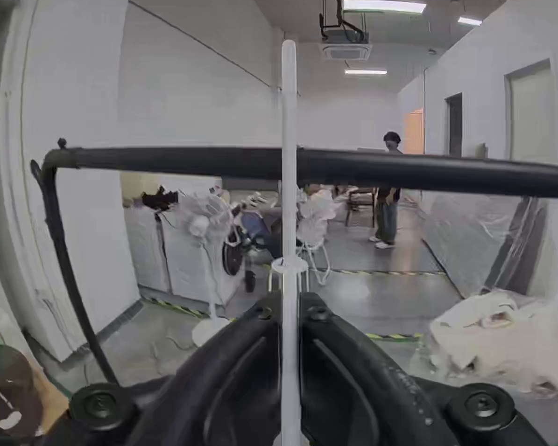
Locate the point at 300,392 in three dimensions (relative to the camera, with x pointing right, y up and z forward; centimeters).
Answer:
(0.7, -6.0, 8.3)

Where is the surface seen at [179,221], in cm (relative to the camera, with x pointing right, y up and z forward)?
(-68.8, -0.7, 175.8)

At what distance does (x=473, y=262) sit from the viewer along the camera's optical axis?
2.194 meters

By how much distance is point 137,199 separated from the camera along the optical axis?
2400 mm

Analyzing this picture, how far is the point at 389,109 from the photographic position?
5.746 metres

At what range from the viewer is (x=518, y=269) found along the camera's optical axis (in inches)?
63.66

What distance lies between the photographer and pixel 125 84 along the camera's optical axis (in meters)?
2.360

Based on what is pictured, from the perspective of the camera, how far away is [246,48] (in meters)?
5.207

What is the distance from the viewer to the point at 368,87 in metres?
5.848

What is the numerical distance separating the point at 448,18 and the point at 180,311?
789.7 cm

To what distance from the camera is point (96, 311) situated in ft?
5.525

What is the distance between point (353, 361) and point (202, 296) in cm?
251.0

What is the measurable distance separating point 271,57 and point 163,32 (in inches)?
192.07

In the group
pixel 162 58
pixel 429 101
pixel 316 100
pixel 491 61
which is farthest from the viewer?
pixel 316 100

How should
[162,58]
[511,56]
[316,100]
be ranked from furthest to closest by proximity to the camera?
1. [316,100]
2. [162,58]
3. [511,56]

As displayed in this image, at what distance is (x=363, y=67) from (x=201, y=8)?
14.037ft

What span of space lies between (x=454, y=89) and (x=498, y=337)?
365.5cm

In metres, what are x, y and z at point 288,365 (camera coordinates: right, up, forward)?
(0.003, -0.050, 0.085)

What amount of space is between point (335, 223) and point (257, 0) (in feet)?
19.048

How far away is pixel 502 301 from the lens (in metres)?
1.452

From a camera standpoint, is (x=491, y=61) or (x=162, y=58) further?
(x=162, y=58)

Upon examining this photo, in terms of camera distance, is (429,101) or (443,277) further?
(429,101)

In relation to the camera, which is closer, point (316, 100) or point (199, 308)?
point (199, 308)
